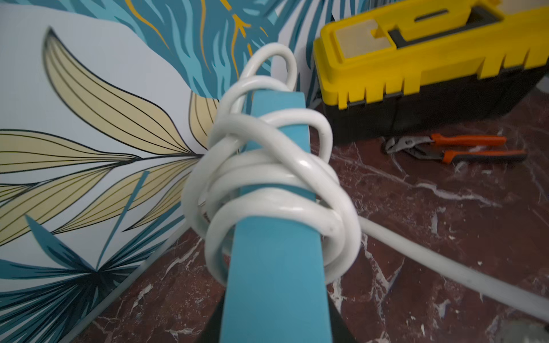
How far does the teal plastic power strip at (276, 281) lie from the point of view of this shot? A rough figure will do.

2 inches

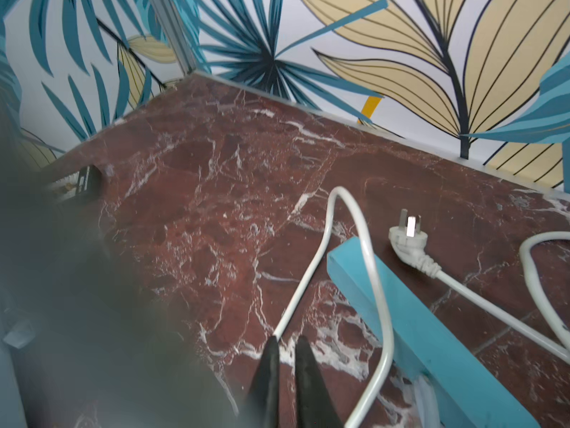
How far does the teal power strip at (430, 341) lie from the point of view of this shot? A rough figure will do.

7 inches

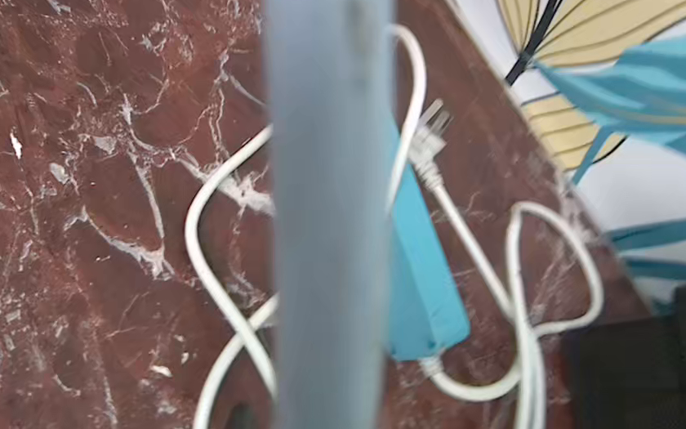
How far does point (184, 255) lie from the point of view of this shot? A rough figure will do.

13 inches

